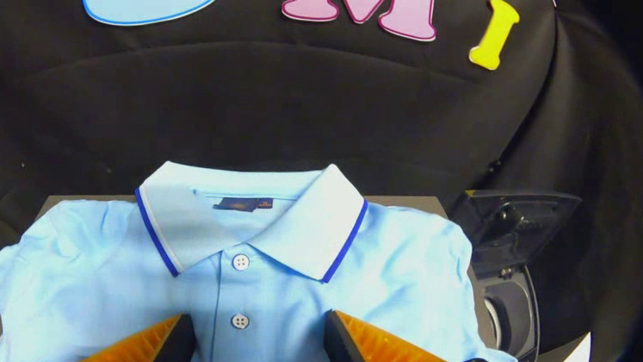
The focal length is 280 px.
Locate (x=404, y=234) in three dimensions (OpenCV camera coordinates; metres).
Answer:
(0.062, 0.041, 0.195)

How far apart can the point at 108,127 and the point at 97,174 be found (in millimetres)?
190

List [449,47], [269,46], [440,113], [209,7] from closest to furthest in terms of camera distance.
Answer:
[209,7] < [269,46] < [449,47] < [440,113]

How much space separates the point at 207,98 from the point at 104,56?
0.268 m

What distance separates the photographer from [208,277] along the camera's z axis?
14.7 cm

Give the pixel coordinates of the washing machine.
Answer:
[512, 295]

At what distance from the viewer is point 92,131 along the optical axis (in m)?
0.520

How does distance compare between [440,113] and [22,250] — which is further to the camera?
[440,113]

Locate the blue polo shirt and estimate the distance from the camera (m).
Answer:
(241, 295), 0.141 m

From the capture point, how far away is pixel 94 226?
156 mm

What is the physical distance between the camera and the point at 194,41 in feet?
1.538

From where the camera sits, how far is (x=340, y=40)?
0.554 meters

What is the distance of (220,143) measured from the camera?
672 mm

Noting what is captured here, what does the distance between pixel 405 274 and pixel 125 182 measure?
2.578 ft

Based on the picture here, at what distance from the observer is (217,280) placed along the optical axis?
0.147m

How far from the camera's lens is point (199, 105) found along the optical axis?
1.906ft

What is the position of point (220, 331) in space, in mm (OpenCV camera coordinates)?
(-50, 91, 122)

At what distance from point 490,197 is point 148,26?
26.08 inches

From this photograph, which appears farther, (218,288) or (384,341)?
(218,288)
